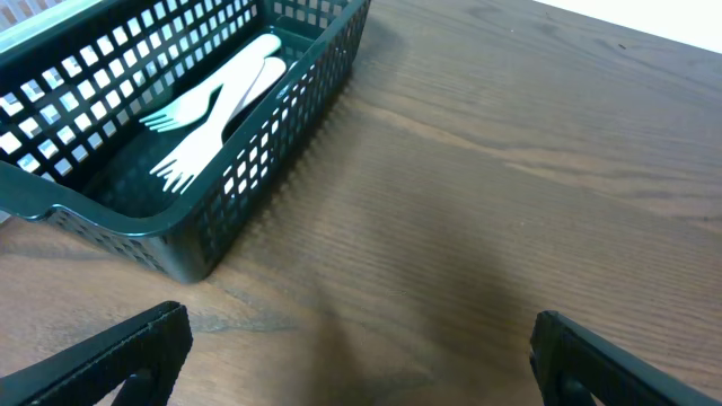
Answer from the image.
- Point to any forks, then give the depth in centimeters.
- (x=234, y=95), 28 centimeters
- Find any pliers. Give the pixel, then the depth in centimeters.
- Not in the image
